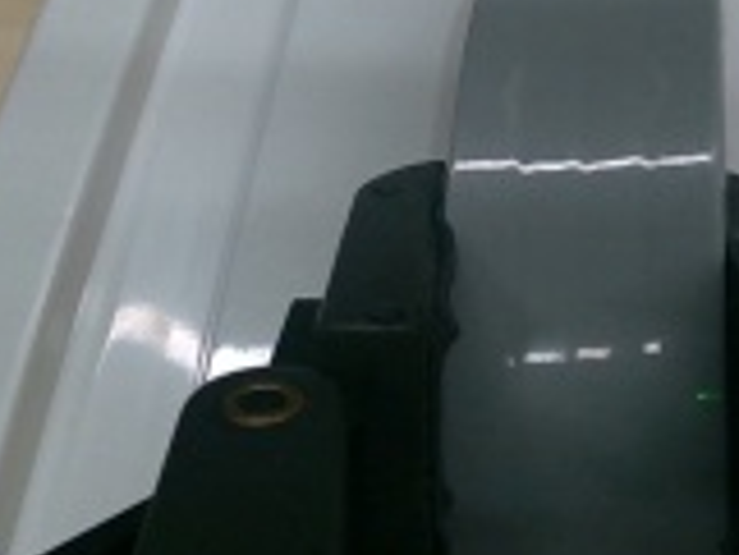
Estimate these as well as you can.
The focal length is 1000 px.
- From this vantage point, how far off is pixel 736,199?
- 3.9 inches
- Depth check: which is nearer the camera, pixel 126,20 or pixel 603,116?
- pixel 603,116
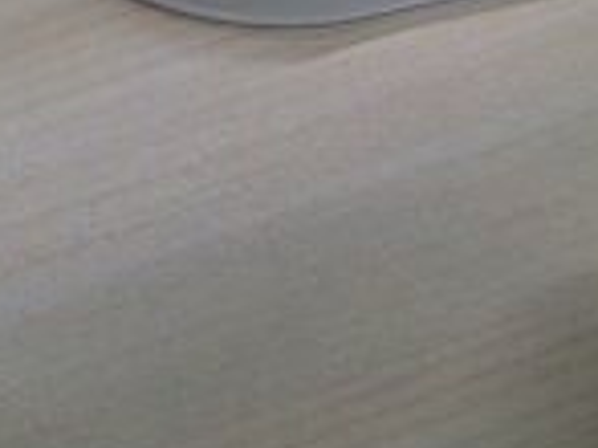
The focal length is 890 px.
- From this vantage point, how far off is pixel 319,340?
- 4.0 inches
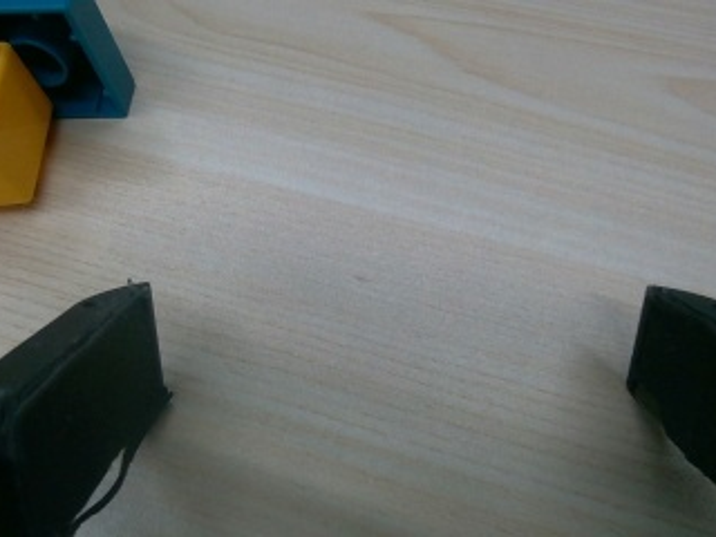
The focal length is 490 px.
- From this vantage point, how far off is pixel 676,108?
- 5.2 inches
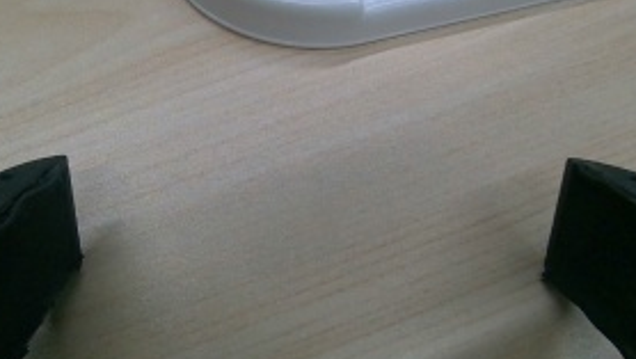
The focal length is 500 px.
- From this vantage point, how far off is pixel 245,213?
- 4.0 inches
